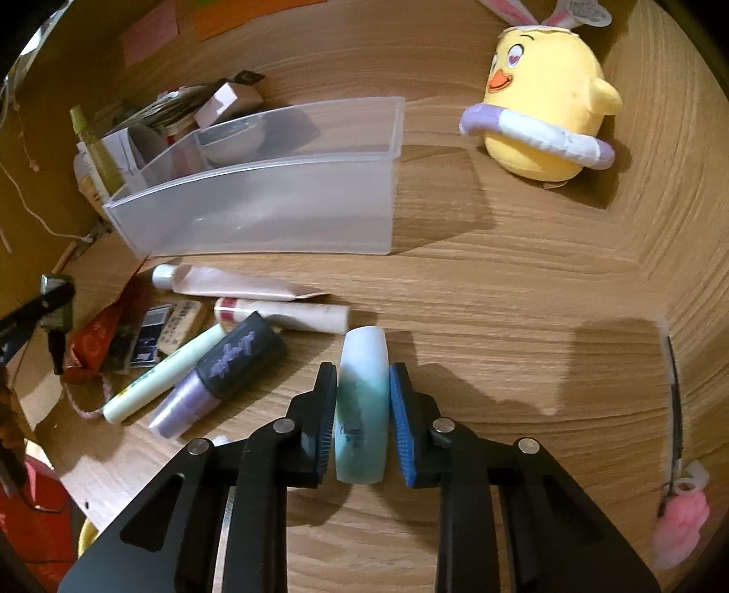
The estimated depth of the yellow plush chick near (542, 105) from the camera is 14.9 centimeters.
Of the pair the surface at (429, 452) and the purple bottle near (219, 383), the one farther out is the purple bottle near (219, 383).
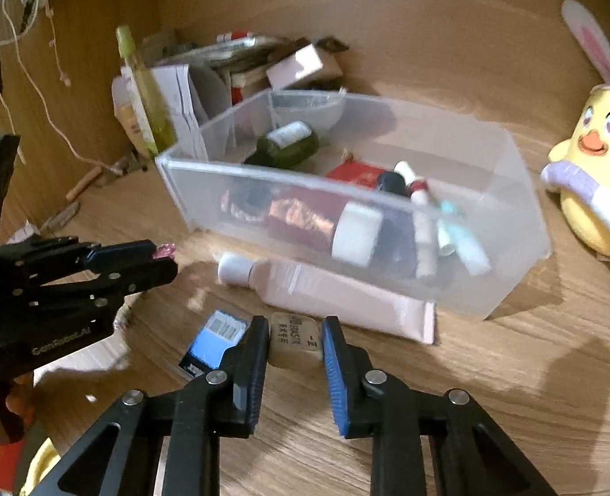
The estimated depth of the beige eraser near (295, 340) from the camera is 11.5 centimeters.
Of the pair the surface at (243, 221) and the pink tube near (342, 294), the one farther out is the surface at (243, 221).
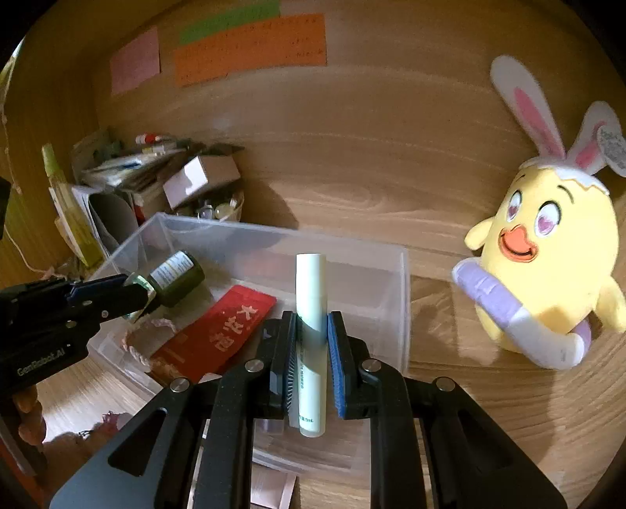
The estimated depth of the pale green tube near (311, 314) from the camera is 11.3 centimeters.
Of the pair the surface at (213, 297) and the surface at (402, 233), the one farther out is the surface at (402, 233).
